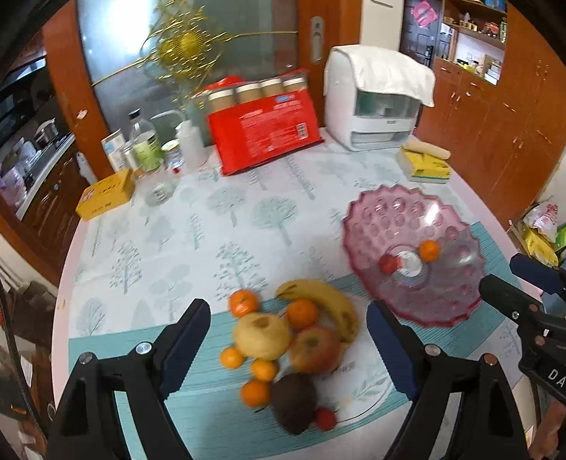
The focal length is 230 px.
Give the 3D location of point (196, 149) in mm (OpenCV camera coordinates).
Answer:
(-225, -213, 536)

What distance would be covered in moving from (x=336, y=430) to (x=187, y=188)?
56.2 cm

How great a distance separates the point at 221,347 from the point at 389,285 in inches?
10.78

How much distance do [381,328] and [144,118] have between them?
733 mm

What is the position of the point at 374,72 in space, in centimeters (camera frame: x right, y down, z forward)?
(20.6, -36.5, 39.9)

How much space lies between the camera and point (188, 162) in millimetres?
550

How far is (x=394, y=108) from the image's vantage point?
508 millimetres

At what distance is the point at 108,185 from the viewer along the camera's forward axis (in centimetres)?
48.2

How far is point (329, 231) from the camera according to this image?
0.416m

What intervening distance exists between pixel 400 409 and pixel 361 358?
0.346ft

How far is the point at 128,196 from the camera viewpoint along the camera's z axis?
0.497 metres

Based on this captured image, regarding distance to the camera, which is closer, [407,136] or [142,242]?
[142,242]

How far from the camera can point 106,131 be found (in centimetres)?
48.1

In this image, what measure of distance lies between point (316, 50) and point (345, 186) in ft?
1.417

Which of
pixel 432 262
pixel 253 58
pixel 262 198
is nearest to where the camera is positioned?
pixel 432 262

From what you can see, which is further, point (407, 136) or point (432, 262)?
point (407, 136)

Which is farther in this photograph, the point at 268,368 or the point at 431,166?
the point at 431,166

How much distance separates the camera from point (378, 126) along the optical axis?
516mm

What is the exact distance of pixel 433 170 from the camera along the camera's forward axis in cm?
47.7

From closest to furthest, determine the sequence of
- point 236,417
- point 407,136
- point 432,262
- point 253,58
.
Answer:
1. point 236,417
2. point 432,262
3. point 253,58
4. point 407,136

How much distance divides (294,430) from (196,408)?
14.2 cm

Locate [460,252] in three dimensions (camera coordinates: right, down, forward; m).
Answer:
(0.329, 0.037, 0.326)

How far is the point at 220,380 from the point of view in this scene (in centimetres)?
25.6
